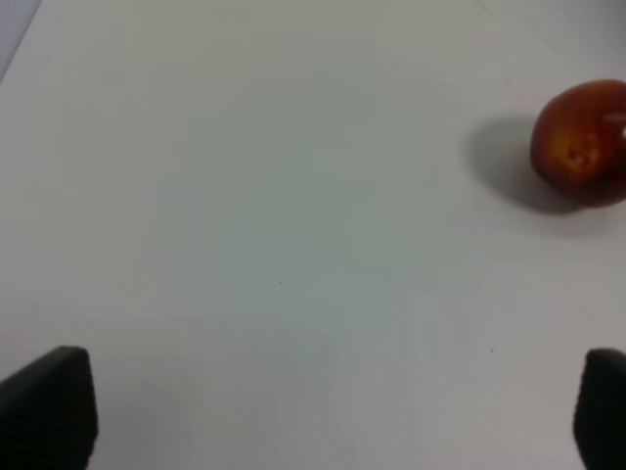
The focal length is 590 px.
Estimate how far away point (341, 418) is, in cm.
32.3
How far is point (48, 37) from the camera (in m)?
0.469
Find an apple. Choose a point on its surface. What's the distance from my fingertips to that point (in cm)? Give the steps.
Where the fingertips would meet: pixel (334, 383), depth: about 12.4 cm
Apple: pixel (579, 134), depth: about 35.1 cm
Forward = object depth - fingertip depth = 35.1 - 12.4 = 22.7 cm
Right of the fingertips: about 15.0 cm
Down from the fingertips: about -9.1 cm
Total distance = sqrt(forward^2 + right^2 + down^2) = sqrt(22.7^2 + 15.0^2 + (-9.1)^2) = 28.7 cm
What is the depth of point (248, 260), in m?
0.372
